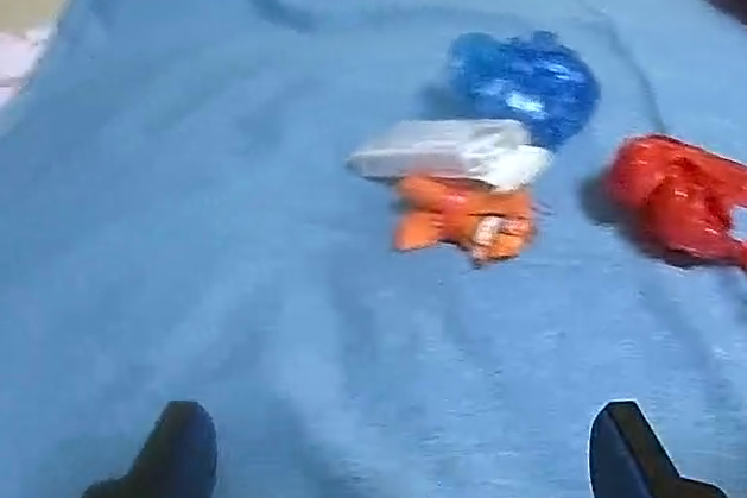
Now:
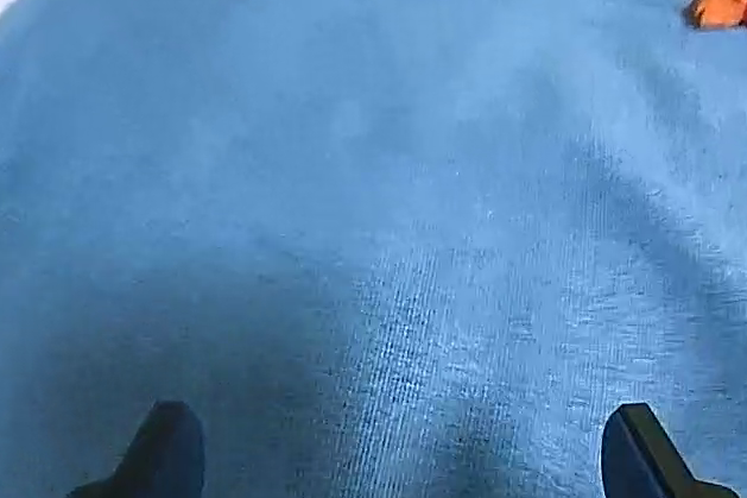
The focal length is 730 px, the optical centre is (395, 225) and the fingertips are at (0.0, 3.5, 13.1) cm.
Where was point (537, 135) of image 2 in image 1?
[233, 378]
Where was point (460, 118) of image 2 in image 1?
[188, 358]
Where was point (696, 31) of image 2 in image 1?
[398, 254]
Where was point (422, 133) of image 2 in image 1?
[160, 373]
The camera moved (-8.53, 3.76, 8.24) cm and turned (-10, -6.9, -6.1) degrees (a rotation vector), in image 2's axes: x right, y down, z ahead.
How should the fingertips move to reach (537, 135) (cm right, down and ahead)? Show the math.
Same point in image 1: (233, 378)
Lens distortion: small
Corrected for the turn = (233, 378) rotated by (10, 6.9, 6.1) degrees = (317, 234)
Parallax in x = 317 - 537 = -220 px
Pixels from centre = 317 - 395 = -78 px
Depth = (focal length · move right - pixels from centre · move ahead) / parallax = (730 · (-8.53) - (-78) · 8.24) / (-220) = (-6226.9 - (-642.72)) / (-220) = -5584.18 / (-220) = 25.4 cm
Right of the camera = (x - centre x) · depth / focal length = (537 - 395) · 25.4 / 730 = 4.9 cm
Down from the camera = (y - centre y) · depth / focal length = (135 - 225) · 25.4 / 730 = -3.1 cm
Offset = (right, down, depth) - fingertips = (4.9, -3.1, 25.4) - (0.0, 3.5, 13.1) = (4.9, -6.6, 12.3) cm
Between the fingers? no
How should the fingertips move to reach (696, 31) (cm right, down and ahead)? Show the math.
Same point in image 1: (398, 254)
Lens distortion: too large to triangulate
Estimated depth ≈ 29.7 cm
Right of the camera ≈ 13.4 cm
Down from the camera ≈ -8.6 cm
Offset = (right, down, depth) - fingertips = (13.4, -8.6, 29.7) - (0.0, 3.5, 13.1) = (13.4, -12.1, 16.6) cm
Between the fingers? no
